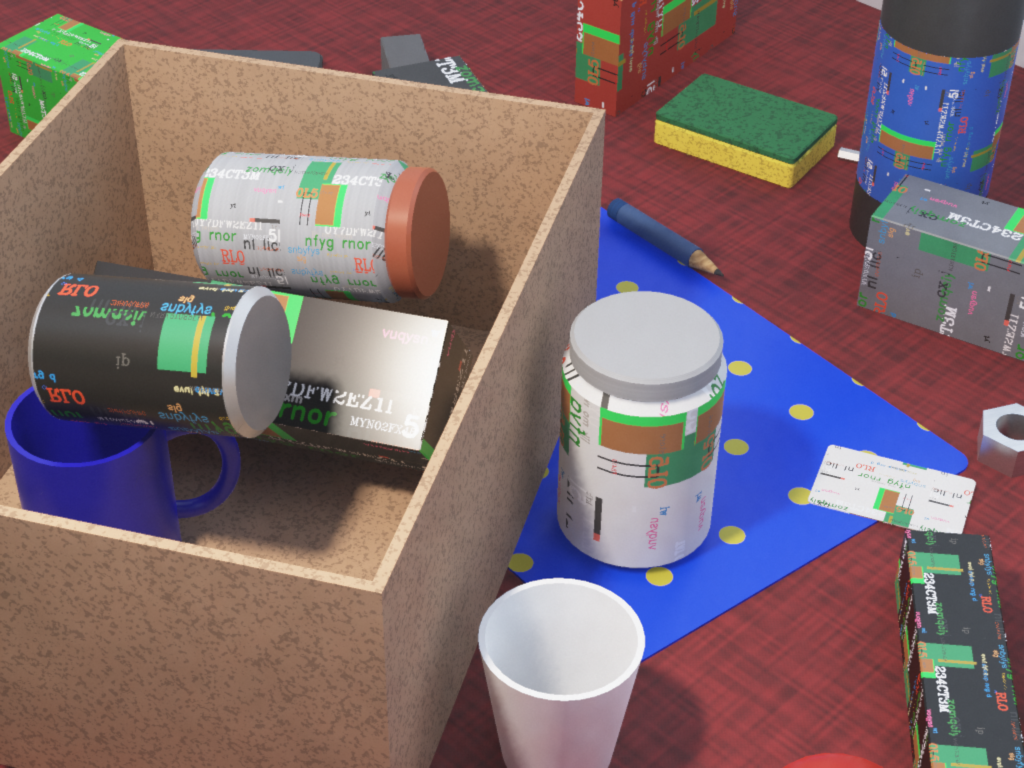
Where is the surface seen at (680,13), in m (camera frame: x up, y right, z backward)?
(0.283, 0.129, -1.374)

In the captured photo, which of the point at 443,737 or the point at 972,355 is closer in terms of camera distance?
the point at 443,737

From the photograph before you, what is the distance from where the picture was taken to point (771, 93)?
4.550 ft

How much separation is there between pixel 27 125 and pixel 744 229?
0.524 meters

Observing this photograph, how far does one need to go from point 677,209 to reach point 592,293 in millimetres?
194

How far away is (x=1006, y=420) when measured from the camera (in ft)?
3.463

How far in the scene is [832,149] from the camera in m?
1.323

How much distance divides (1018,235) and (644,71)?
0.361 metres

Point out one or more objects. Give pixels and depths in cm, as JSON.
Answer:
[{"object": "card", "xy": [892, 491], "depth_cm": 102.5}, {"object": "sponge", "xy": [745, 130], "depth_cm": 129.1}]

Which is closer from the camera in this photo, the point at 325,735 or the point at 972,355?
the point at 325,735

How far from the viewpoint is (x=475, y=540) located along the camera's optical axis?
88.0cm

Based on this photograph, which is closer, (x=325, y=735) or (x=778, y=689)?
(x=325, y=735)

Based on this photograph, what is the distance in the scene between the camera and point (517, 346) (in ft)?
2.943

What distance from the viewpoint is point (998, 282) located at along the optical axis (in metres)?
1.103

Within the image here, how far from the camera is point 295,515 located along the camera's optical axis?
1.000m

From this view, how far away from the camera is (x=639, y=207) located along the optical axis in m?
1.259

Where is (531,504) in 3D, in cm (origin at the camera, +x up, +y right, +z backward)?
(-6.8, 1.1, -101.1)

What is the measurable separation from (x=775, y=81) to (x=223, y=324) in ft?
2.241
